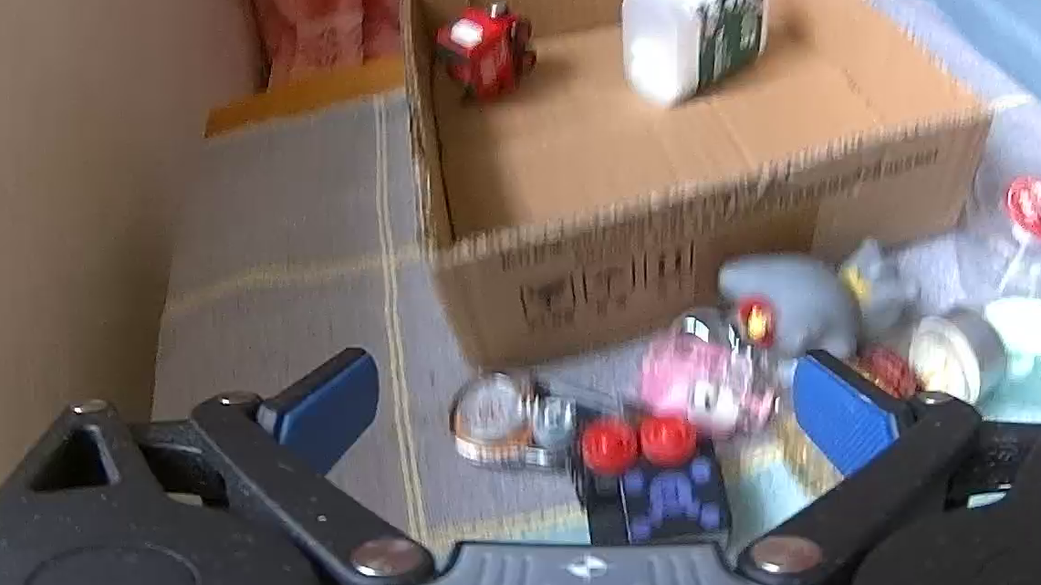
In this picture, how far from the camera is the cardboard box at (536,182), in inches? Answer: 13.4 inches.
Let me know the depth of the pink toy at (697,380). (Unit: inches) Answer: 9.6 inches.
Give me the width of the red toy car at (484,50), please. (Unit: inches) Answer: 2.1 inches.
